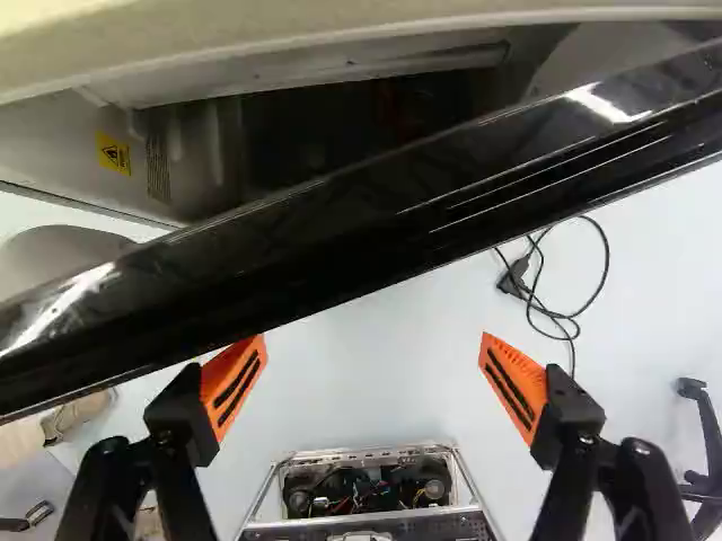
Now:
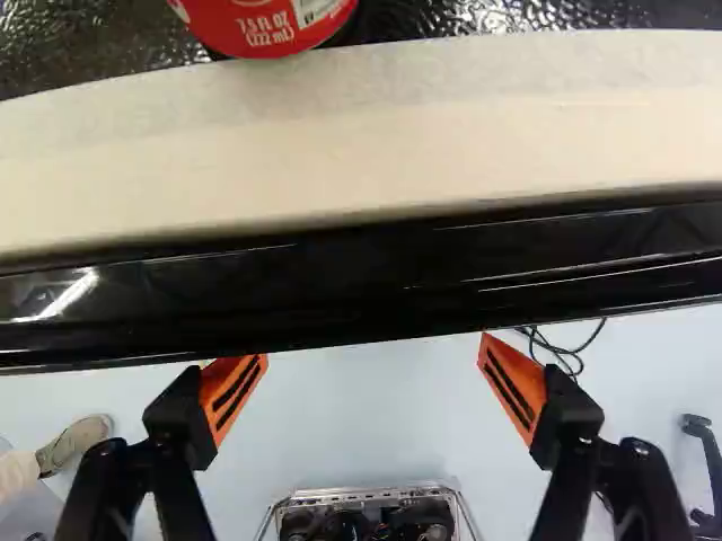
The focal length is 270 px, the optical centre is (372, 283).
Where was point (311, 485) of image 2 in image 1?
[313, 446]
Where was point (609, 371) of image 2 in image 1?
[607, 335]
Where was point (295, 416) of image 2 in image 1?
[295, 381]
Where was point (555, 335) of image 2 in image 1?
[553, 300]
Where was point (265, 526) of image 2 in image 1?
[266, 487]
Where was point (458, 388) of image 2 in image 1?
[456, 352]
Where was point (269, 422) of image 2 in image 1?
[270, 387]
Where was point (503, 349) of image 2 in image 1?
on the gripper
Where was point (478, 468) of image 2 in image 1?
[476, 429]
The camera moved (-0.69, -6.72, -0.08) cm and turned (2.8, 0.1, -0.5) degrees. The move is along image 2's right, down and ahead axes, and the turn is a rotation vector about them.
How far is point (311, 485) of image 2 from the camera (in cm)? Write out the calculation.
Match in image 1: (313, 446)
Lens distortion: small
Corrected for the turn = (313, 446) rotated by (-2.8, -0.1, 0.5) degrees = (309, 464)
Parallax in y = 464 - 485 = -21 px
Pixels from centre = 464 - 283 = 181 px
Depth = (focal length * move down - pixels from centre * move ahead) / parallax = (270 * (-6.72) - 181 * (-0.08)) / (-21) = (-1814.4 - (-14.48)) / (-21) = -1799.92 / (-21) = 85.7 cm
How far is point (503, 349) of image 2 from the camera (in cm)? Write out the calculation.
Match in image 1: it moves with the camera, so can't triangulate
Depth: about 15.4 cm
